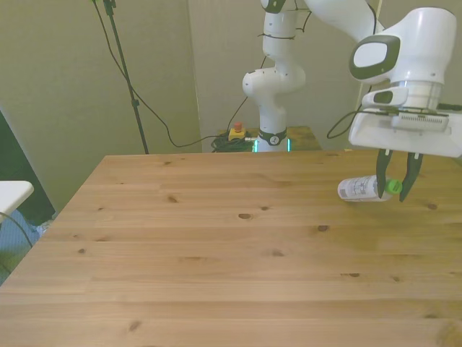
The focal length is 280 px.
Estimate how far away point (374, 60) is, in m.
0.544
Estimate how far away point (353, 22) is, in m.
0.683
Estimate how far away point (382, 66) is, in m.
0.534
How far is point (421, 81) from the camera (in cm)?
49.5
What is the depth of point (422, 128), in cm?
53.0
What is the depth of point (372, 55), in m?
0.546
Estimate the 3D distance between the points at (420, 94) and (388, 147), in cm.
10.5
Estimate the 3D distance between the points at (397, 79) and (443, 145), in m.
0.149
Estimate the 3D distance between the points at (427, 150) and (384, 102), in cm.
12.3
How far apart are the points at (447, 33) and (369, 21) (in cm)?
23.2
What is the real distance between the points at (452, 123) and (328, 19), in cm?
37.1
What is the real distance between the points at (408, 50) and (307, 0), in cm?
30.5
